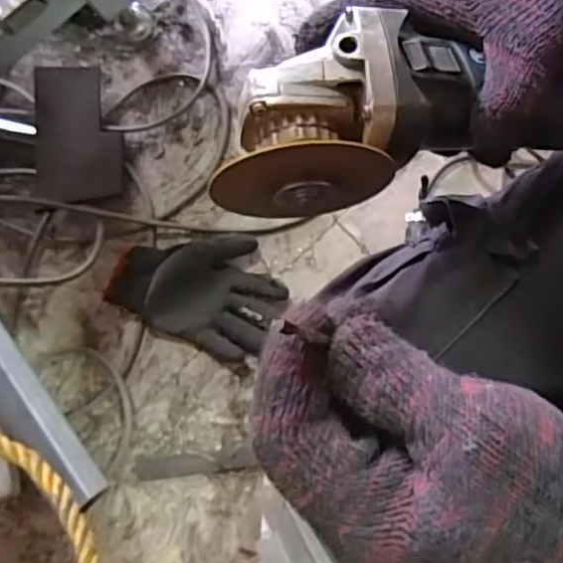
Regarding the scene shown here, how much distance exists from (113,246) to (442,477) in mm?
730

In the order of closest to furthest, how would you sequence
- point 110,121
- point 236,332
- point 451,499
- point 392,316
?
point 451,499 → point 392,316 → point 236,332 → point 110,121

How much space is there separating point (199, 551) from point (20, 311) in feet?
1.213

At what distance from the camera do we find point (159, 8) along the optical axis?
0.916m

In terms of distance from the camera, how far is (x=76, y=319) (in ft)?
2.851

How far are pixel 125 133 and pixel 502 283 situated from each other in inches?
27.10

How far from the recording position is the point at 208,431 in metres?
0.810

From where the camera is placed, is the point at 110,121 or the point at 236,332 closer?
the point at 236,332

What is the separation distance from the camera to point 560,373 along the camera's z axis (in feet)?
1.042

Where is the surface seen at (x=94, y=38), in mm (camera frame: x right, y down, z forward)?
(-255, -351, 929)

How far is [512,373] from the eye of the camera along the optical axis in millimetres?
317

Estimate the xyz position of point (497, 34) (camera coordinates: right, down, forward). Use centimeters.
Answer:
(10.6, -12.2, 28.1)

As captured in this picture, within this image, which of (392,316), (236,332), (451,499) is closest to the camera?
(451,499)

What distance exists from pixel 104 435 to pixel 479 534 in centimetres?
69.6

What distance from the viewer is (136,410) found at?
83.4cm

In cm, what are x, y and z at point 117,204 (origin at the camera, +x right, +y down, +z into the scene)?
(-19.7, -10.4, 85.2)

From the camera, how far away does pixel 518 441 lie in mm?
199

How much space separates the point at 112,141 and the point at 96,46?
0.506 ft

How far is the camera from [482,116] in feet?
0.941

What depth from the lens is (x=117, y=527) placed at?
2.678 ft

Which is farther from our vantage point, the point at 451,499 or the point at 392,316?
the point at 392,316

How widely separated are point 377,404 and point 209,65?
0.770m
